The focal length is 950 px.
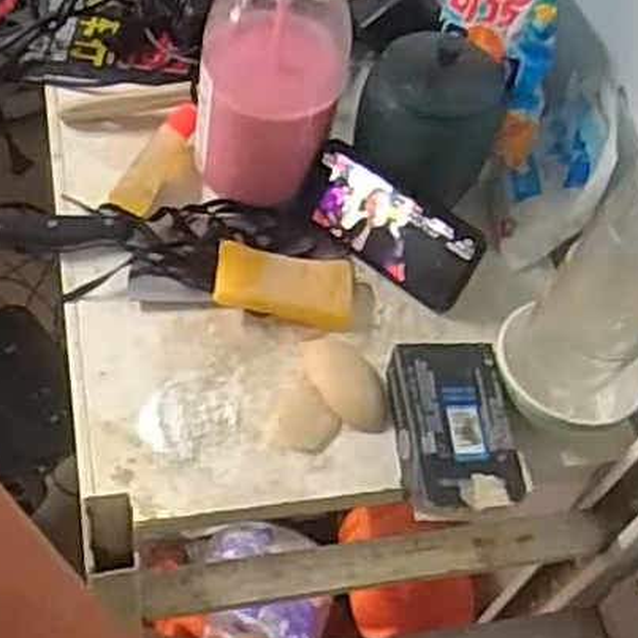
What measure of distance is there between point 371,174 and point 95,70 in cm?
30.7

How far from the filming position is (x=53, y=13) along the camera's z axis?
89.7 cm

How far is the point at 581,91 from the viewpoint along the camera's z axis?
2.462ft

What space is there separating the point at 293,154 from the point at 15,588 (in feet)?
1.48

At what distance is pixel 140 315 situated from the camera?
2.391ft

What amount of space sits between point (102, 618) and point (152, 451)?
25.6 cm

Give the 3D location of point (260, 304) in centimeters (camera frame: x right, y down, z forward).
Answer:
(-4.6, -1.2, 73.2)

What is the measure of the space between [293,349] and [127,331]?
128 millimetres

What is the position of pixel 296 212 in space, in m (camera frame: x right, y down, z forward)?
(-0.019, -0.087, 0.776)

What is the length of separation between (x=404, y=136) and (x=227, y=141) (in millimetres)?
137

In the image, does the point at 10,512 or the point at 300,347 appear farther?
the point at 300,347

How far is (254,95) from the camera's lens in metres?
0.71

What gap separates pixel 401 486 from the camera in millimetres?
672

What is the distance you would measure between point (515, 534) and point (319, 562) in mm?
144

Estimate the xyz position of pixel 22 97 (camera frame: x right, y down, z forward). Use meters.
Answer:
(-0.606, -0.455, 1.872)

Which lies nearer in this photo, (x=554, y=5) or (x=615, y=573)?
(x=554, y=5)

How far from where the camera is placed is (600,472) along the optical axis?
71.3 cm

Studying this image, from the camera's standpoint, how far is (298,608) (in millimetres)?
1042

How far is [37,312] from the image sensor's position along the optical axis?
1.24m

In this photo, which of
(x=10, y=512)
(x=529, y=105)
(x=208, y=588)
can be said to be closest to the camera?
(x=10, y=512)

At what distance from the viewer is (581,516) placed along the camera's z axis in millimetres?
744

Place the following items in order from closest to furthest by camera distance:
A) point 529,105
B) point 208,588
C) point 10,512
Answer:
point 10,512 → point 208,588 → point 529,105

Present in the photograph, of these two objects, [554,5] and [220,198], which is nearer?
[554,5]
